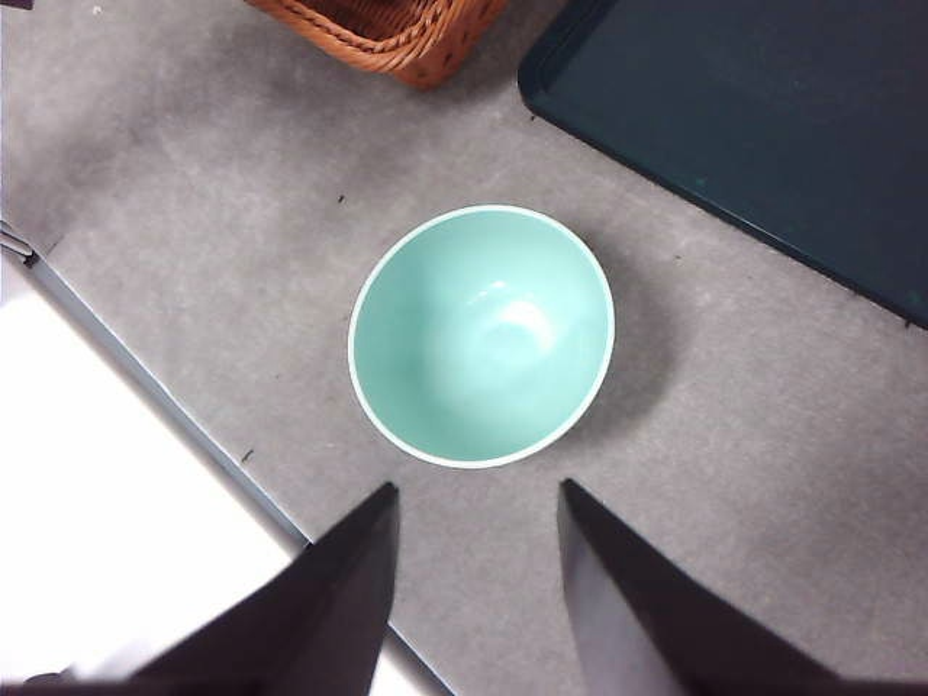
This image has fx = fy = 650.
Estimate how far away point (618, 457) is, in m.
0.305
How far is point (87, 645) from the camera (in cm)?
34.5
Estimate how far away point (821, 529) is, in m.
0.273
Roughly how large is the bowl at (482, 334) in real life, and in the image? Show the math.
True size ~ 12.2 cm
Edge pixels: (348, 337), (614, 337)
Size in the image = 614 - 348 = 266 px
